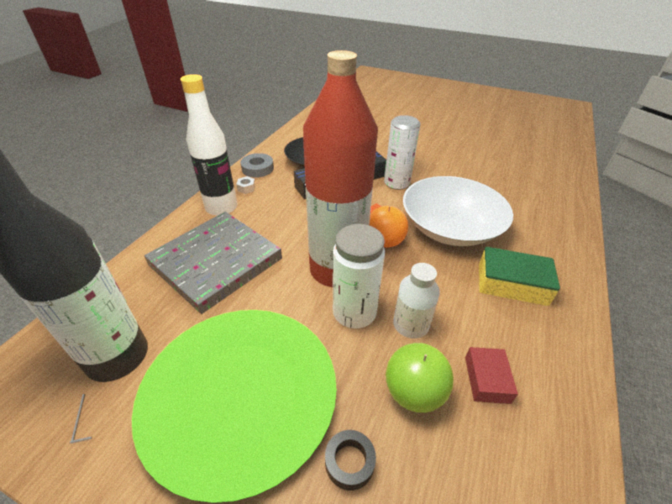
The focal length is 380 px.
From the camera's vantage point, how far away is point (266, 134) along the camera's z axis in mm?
2339

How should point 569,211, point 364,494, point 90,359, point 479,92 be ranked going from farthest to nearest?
point 479,92
point 569,211
point 90,359
point 364,494

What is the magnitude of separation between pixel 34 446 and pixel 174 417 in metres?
0.143

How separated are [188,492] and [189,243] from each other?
0.358m

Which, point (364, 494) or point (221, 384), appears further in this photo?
point (221, 384)

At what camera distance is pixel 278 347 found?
19.31 inches

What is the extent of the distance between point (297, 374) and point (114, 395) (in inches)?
8.43

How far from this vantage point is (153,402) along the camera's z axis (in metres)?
0.429

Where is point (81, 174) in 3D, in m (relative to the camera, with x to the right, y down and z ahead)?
(-1.318, -0.403, 1.985)

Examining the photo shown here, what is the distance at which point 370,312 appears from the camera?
1.640 ft

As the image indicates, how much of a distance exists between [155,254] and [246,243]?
0.450ft

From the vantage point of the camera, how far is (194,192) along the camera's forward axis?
6.161 ft

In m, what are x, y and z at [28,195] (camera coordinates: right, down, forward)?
(-0.261, -0.048, 0.324)

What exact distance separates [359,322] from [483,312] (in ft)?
0.604

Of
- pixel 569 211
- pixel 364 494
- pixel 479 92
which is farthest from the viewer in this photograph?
pixel 479 92

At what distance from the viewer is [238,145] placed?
7.325ft

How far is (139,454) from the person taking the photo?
0.385 metres

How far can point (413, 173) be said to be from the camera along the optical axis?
81.5 cm

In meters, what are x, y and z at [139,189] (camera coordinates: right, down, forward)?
(-0.974, -0.309, 1.892)

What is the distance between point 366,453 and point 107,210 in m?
1.796

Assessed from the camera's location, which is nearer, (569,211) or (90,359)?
(90,359)

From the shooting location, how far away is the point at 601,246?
65.2cm

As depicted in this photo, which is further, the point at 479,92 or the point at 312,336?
the point at 479,92
